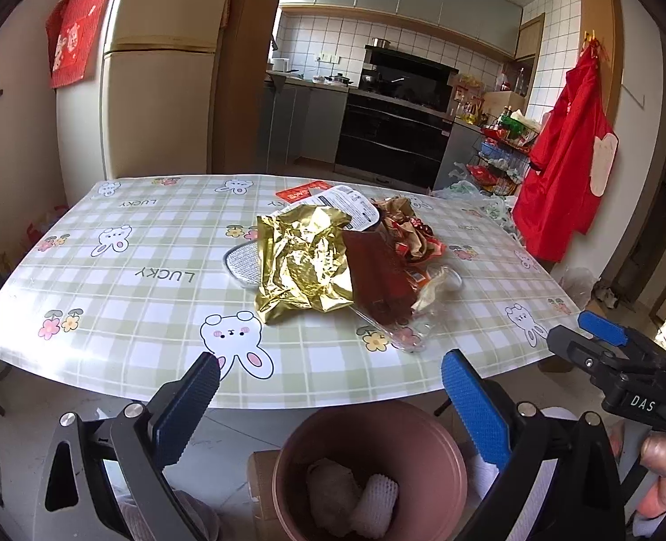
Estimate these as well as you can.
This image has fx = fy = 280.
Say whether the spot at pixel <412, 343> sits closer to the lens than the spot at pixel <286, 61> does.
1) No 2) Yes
2
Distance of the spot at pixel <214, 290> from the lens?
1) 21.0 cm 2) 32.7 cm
2
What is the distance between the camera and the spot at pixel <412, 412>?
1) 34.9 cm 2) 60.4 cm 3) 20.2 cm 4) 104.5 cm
1
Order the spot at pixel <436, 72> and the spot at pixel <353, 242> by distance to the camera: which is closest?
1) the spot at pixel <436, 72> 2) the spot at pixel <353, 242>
2
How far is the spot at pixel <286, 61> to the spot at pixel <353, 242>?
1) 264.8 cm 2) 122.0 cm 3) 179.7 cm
1
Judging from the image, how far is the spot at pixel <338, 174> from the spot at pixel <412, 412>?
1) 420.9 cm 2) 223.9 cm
2
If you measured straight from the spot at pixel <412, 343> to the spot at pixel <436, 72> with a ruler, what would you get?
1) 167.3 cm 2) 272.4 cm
2
